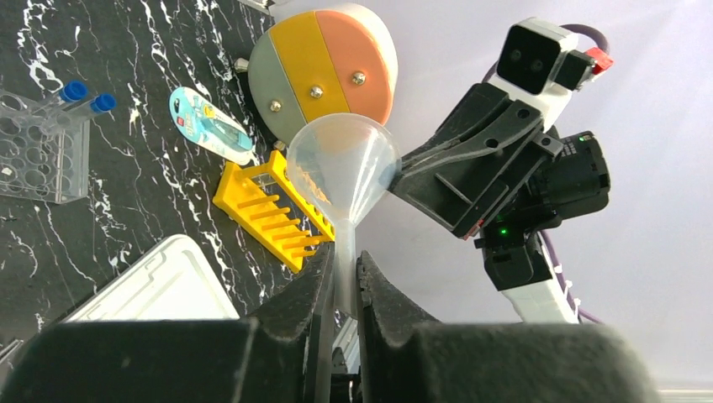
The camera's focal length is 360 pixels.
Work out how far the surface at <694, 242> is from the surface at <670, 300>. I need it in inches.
5.1 inches.

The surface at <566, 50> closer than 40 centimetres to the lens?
Yes.

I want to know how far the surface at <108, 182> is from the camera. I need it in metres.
0.373 metres.

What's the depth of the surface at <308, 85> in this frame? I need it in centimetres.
59.3 centimetres.

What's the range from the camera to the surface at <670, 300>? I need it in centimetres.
74.2 centimetres.

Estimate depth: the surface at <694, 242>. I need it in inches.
27.7 inches.

